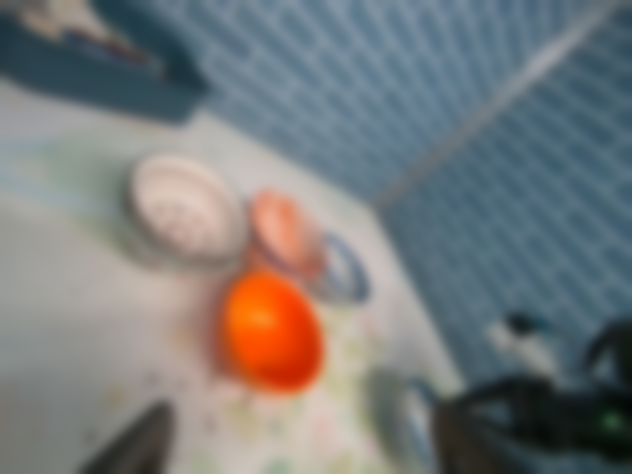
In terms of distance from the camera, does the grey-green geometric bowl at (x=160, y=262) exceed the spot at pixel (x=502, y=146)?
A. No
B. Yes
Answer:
A
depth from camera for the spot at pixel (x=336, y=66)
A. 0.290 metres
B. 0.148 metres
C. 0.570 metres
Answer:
C
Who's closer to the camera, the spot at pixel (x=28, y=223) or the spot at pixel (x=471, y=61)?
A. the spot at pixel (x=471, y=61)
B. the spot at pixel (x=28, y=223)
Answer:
B
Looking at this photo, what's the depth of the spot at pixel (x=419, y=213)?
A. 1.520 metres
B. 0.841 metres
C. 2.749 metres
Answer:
B
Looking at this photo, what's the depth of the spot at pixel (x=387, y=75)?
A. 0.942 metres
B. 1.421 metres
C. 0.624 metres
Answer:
C
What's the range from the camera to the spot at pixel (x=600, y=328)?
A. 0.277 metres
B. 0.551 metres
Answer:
B
